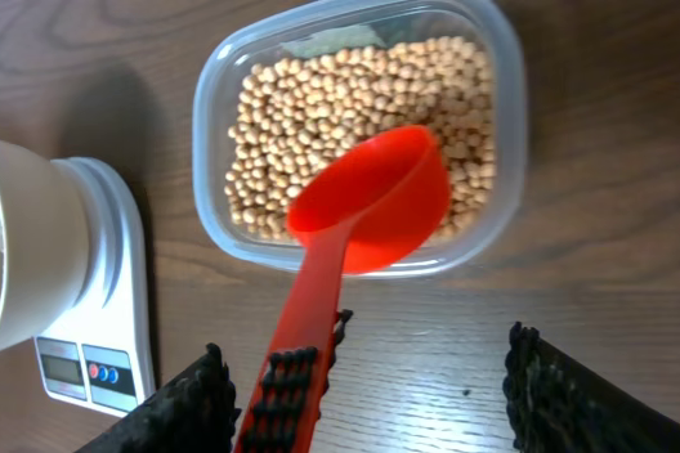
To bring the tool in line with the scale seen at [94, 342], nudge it left.
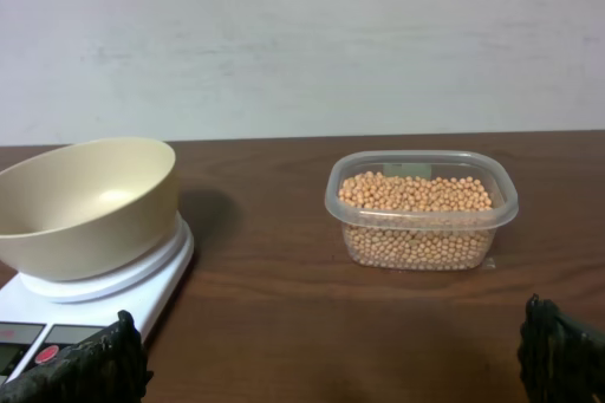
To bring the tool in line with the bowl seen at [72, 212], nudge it left.
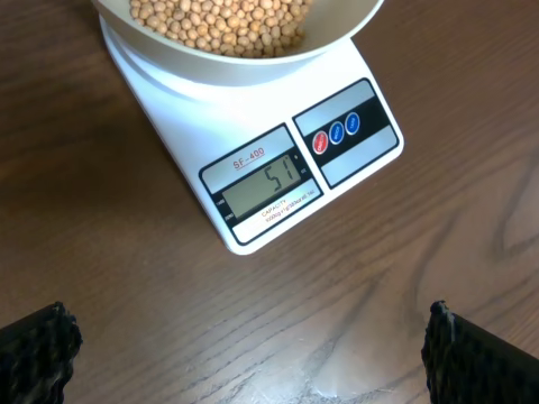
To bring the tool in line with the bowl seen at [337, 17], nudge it right.
